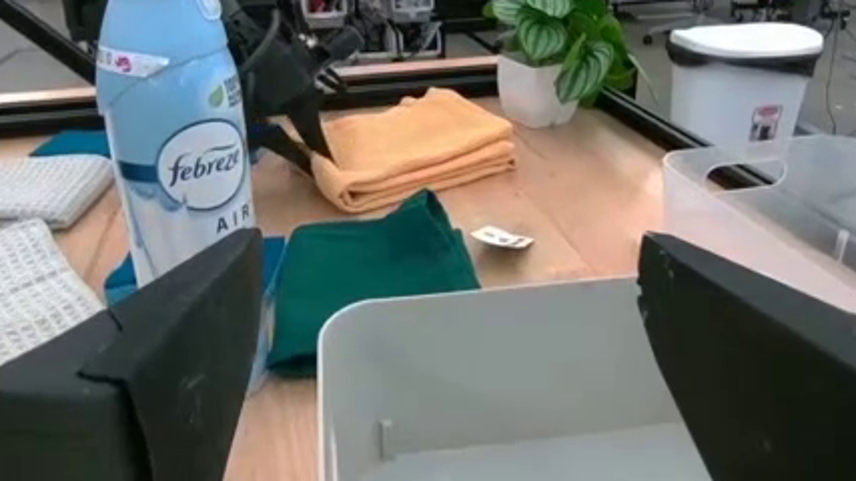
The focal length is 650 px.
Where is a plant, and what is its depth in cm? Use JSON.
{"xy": [568, 31], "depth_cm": 62.1}
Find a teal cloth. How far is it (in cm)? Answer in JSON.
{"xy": [397, 255], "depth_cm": 41.7}
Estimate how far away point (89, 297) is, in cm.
39.3
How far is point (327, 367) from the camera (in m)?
0.241
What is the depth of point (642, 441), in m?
0.280
